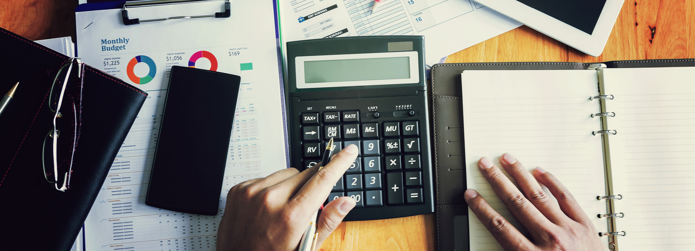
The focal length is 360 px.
| the black calculator @ (x=364, y=119) range from camera | 15 in. |
| distance camera to the black smartphone @ (x=194, y=141) | 15 in. |
| depth of the calculator lcd display @ (x=357, y=69) | 15 in. |
| measured depth of the eyeglasses @ (x=64, y=123) | 14 in. |
